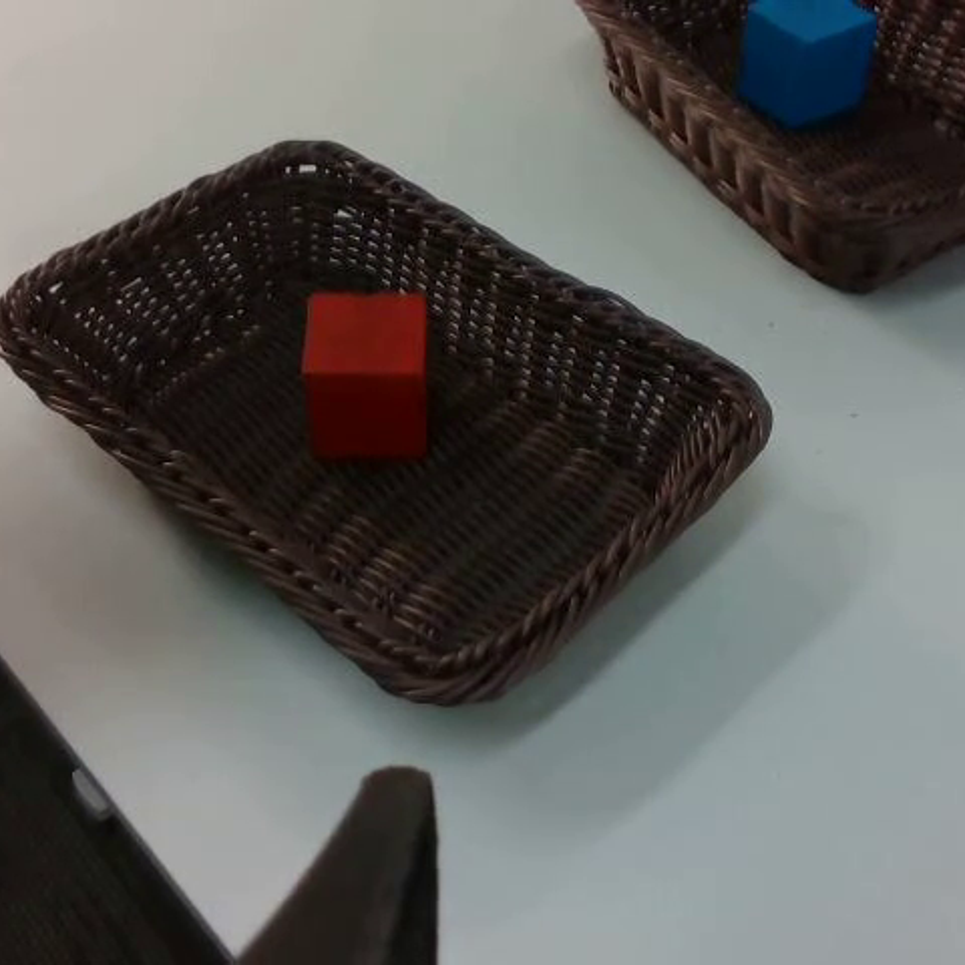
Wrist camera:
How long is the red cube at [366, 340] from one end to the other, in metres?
0.066 metres
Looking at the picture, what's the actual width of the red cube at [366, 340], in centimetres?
4.7 centimetres
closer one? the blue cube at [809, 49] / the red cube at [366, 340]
the red cube
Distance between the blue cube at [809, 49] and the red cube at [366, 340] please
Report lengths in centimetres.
30.6 centimetres
